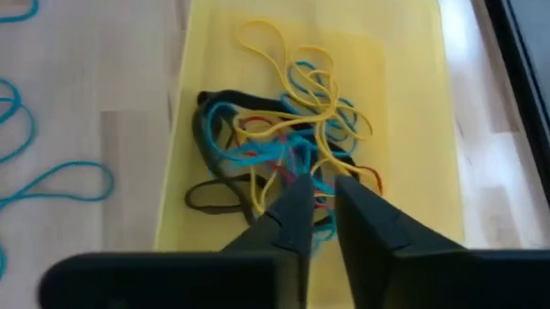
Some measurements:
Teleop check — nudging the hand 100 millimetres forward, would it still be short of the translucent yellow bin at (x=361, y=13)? Yes.
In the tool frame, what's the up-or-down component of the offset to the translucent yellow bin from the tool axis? Jog 64 millimetres up.
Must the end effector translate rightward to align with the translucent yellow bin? Yes.
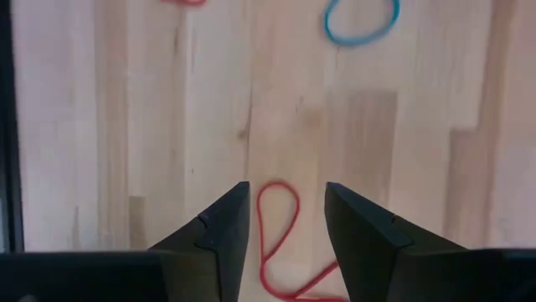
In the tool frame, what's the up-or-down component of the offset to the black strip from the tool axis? Jog 73 millimetres down.
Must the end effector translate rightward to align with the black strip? No.
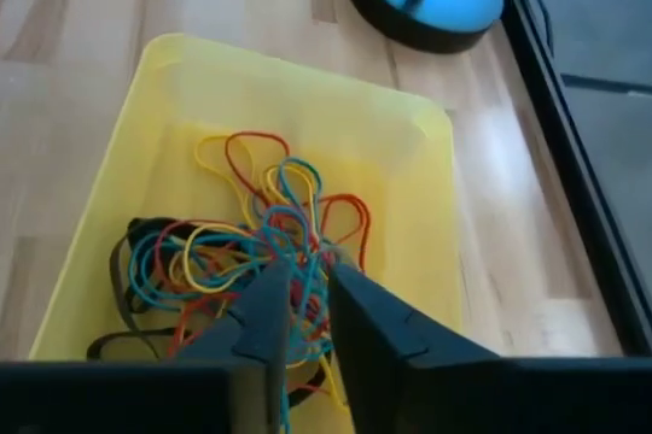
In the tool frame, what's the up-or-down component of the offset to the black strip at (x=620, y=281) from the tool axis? Jog 93 millimetres down.
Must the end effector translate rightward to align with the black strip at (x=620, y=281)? Yes.
